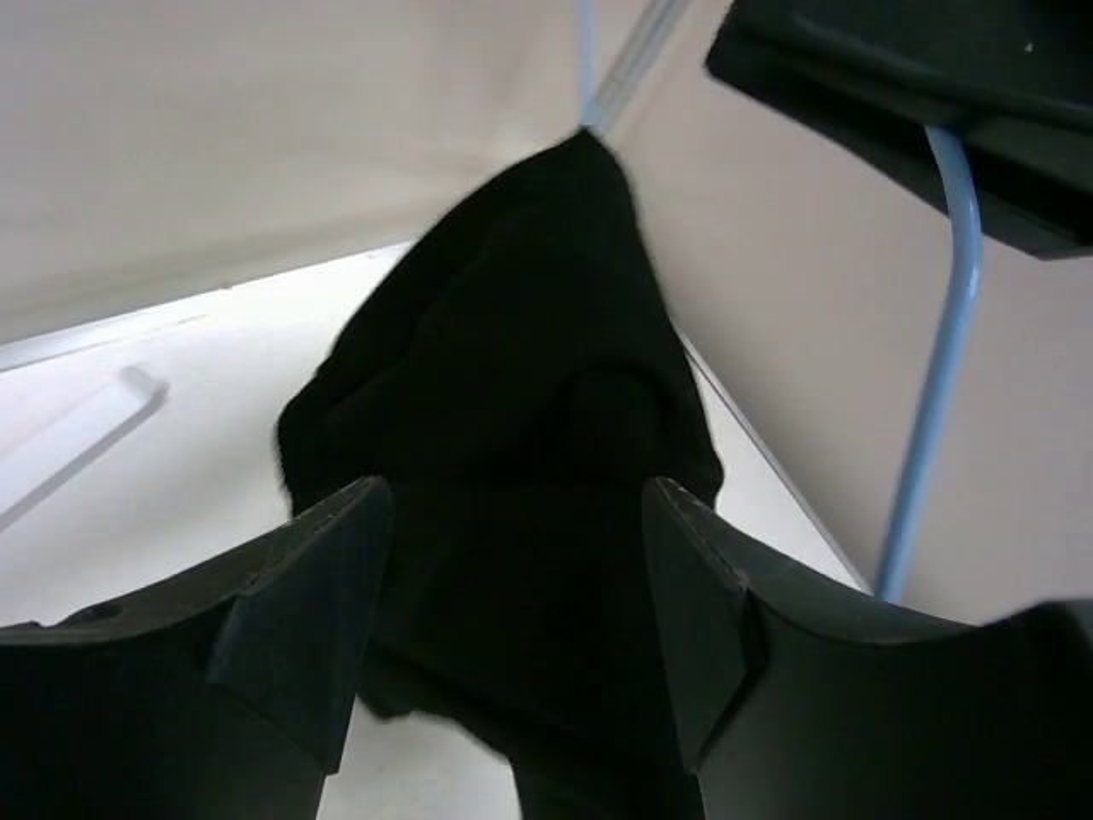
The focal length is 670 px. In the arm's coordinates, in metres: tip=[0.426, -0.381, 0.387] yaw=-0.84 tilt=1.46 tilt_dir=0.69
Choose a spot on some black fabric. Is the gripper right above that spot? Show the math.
Black fabric: at (509, 380)
Where the gripper would land: (428, 609)
Offset right in the picture ≈ 0.016 m
Offset up in the picture ≈ 0.077 m
Picture right, in the arm's axes = (cos(yaw), sin(yaw)) = (cos(-0.84), sin(-0.84)) = (0.667, -0.745)
Picture up, in the arm's axes = (-sin(yaw), cos(yaw)) = (0.745, 0.667)
Move = offset right × picture right + offset up × picture up = 0.016 × (0.667, -0.745) + 0.077 × (0.745, 0.667) = (0.068, 0.039) m
Goal = tip + move = (0.426, -0.381) + (0.068, 0.039) = (0.494, -0.342) m
Distance to move = √(0.068² + 0.039²) = 0.078 m
Lined up (within 0.02 m)? 0.078 ≥ 0.02, so no
